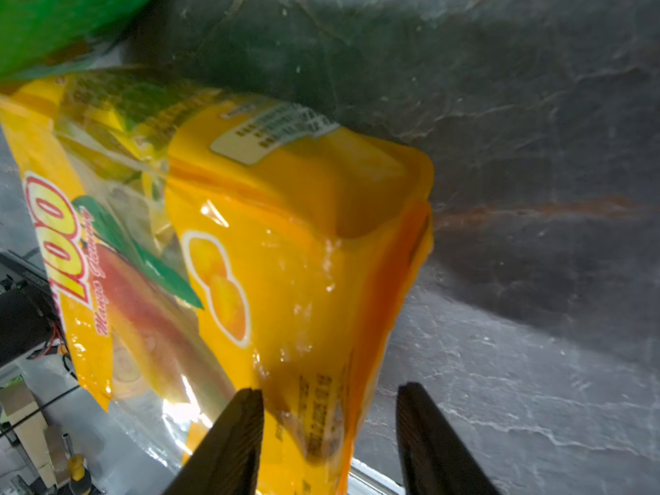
Question: Compute the displacement from the fingertips to the yellow-orange candy bag located at [236, 235] in the end-effector frame.
Answer: The TCP reaches the yellow-orange candy bag located at [236, 235] after a tool-frame translation of 2.3 centimeters to the left, 5.2 centimeters up and 0.6 centimeters forward.

